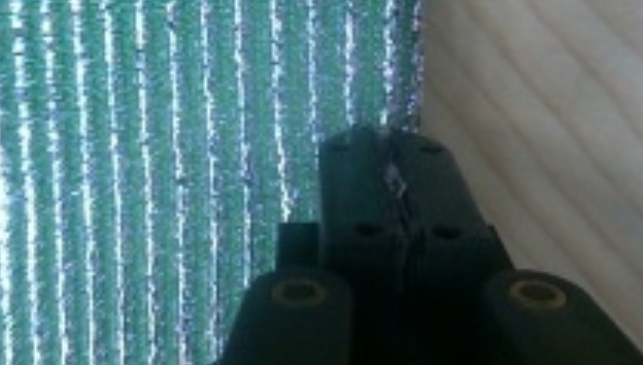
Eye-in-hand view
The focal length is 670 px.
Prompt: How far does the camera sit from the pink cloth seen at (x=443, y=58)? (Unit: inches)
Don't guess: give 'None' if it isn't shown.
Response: None

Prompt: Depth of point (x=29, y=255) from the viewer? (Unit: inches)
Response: 5.0

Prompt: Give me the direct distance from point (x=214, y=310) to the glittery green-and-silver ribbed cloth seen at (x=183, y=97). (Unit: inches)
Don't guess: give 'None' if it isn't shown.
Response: 1.6

